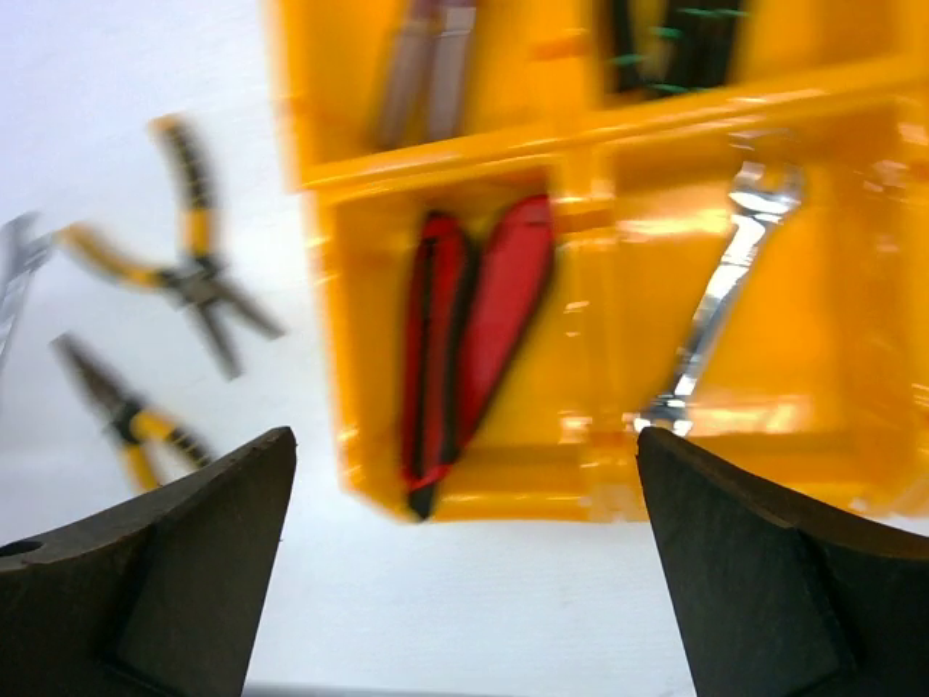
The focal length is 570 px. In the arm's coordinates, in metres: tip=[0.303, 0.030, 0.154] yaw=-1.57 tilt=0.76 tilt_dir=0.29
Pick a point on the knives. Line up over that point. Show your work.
Knives: pixel (465, 334)
Spot straight below the gripper: (547, 358)
Offset right in the image ≈ -0.040 m
Offset up in the image ≈ 0.015 m
Image right, in the arm's axes = (cos(yaw), sin(yaw)) = (cos(-1.57), sin(-1.57)) = (0.001, -1.000)
Image up, in the arm's axes = (-sin(yaw), cos(yaw)) = (1.000, 0.001)
Move = offset right * image right + offset up * image up = -0.040 * (0.001, -1.000) + 0.015 * (1.000, 0.001) = (0.015, 0.040) m
Goal = tip + move = (0.303, 0.030) + (0.015, 0.040) = (0.318, 0.070) m
Length of the move = sqrt(0.015^2 + 0.040^2) = 0.043 m
Lined up before moving (within 0.02 m)? 0.043 >= 0.02, so no
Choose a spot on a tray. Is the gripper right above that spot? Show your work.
Tray: pixel (479, 138)
Spot straight below the gripper: (547, 358)
Offset right in the image ≈ -0.017 m
Offset up in the image ≈ 0.098 m
Image right, in the arm's axes = (cos(yaw), sin(yaw)) = (cos(-1.57), sin(-1.57)) = (0.001, -1.000)
Image up, in the arm's axes = (-sin(yaw), cos(yaw)) = (1.000, 0.001)
Move = offset right * image right + offset up * image up = -0.017 * (0.001, -1.000) + 0.098 * (1.000, 0.001) = (0.098, 0.017) m
Goal = tip + move = (0.303, 0.030) + (0.098, 0.017) = (0.401, 0.047) m
Length of the move = sqrt(0.098^2 + 0.017^2) = 0.099 m
Lined up (within 0.02 m)? 0.099 >= 0.02, so no
